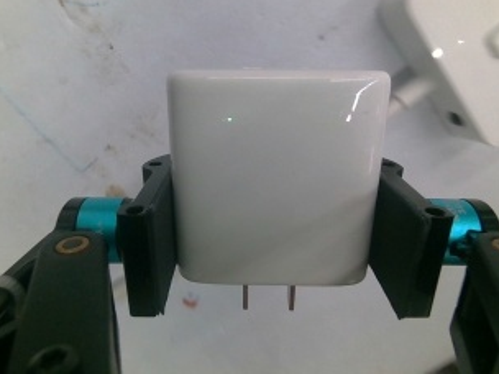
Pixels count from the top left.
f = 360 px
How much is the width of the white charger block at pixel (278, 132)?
roughly 49 mm

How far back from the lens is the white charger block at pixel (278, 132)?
I'd estimate 80 mm.

